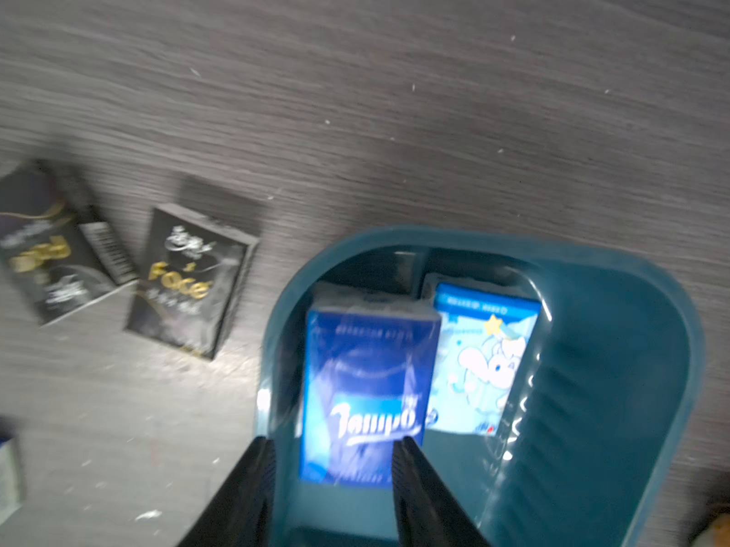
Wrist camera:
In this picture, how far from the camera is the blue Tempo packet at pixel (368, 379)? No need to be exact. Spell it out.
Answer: twelve centimetres
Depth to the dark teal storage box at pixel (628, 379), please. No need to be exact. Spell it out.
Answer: fourteen centimetres
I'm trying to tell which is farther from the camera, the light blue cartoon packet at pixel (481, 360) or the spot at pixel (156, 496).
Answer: the spot at pixel (156, 496)
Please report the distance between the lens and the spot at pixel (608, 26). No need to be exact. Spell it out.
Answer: sixteen centimetres
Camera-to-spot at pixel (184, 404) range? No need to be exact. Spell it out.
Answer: eighteen centimetres
